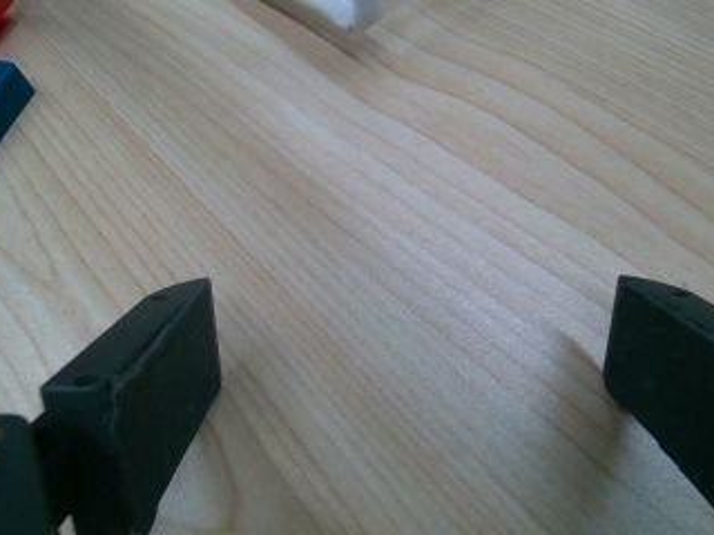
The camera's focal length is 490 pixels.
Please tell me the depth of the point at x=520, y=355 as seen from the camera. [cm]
Roughly 10 cm.

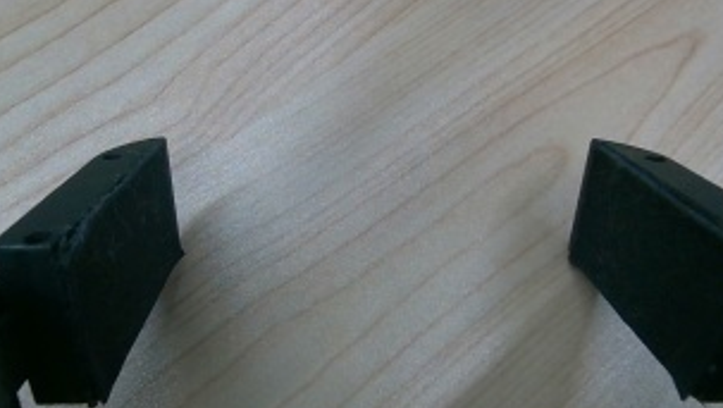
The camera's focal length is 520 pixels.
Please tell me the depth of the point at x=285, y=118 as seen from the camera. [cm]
Roughly 11 cm.

